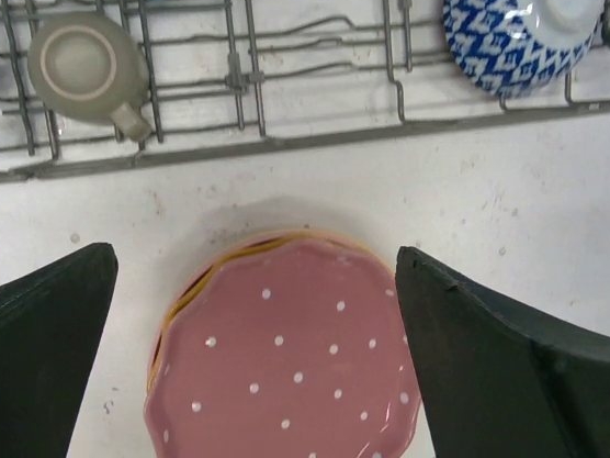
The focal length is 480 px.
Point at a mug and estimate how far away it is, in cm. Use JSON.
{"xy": [87, 65], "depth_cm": 25.7}
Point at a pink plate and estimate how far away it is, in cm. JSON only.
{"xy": [284, 383], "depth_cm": 32.0}
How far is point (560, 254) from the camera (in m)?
0.408
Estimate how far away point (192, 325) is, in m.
0.295
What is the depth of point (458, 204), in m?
0.383
